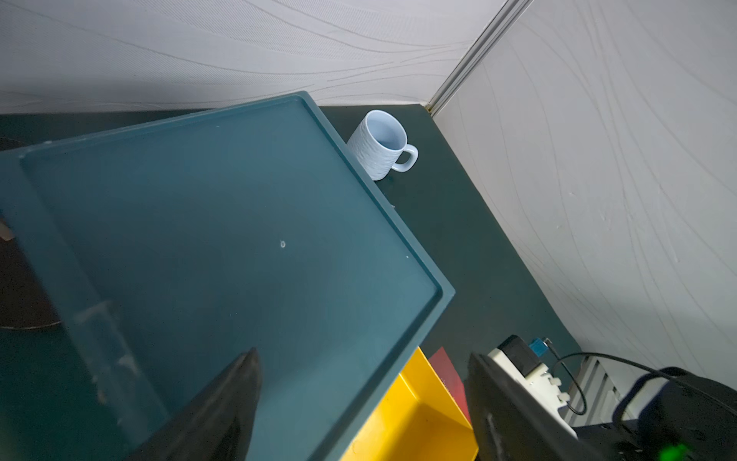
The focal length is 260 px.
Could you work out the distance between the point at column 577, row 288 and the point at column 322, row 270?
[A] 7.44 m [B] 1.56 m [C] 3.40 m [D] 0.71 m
D

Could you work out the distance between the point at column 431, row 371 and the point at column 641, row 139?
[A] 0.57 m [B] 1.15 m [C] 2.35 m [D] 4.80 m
A

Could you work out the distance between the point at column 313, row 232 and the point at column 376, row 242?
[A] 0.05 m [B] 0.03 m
A

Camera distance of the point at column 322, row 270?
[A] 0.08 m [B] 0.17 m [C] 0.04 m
B

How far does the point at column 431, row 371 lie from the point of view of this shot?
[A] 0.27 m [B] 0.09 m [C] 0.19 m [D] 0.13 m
A

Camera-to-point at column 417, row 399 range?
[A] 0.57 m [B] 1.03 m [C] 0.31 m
C

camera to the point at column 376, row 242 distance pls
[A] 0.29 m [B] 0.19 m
B

